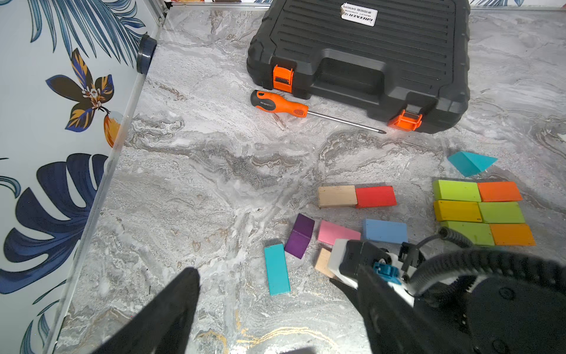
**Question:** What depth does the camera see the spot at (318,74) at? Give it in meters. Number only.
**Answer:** 0.346

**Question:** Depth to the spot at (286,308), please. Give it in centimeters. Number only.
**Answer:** 28.1

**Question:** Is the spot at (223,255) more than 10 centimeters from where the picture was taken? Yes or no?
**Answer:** Yes.

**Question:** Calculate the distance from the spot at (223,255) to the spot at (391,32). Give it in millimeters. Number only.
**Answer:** 450

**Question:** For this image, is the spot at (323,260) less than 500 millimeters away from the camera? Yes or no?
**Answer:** Yes.

